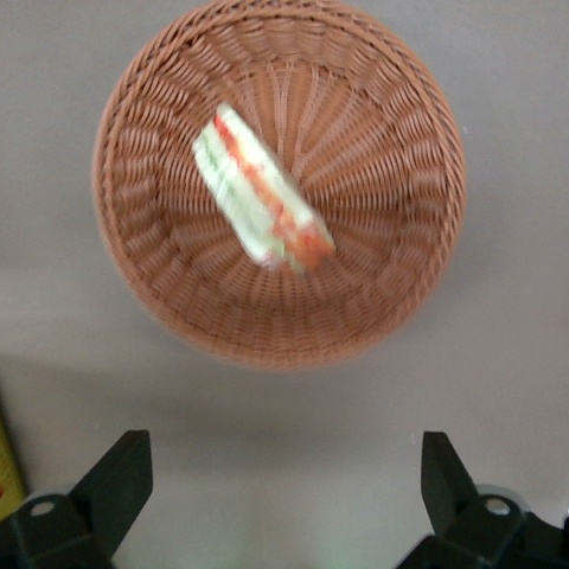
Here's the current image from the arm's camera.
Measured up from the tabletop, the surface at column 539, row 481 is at 0.00 meters.
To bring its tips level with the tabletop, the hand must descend 0.29 meters.
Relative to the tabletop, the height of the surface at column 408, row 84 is 0.05 meters.
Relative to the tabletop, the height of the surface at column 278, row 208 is 0.12 meters.
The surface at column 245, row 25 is 0.04 meters above the tabletop.
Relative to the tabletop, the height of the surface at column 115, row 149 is 0.05 meters.
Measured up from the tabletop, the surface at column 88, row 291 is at 0.00 meters.
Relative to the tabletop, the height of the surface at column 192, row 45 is 0.05 meters.
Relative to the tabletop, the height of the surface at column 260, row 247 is 0.13 meters.
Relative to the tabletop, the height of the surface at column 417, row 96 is 0.05 meters.
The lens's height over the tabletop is 0.42 meters.
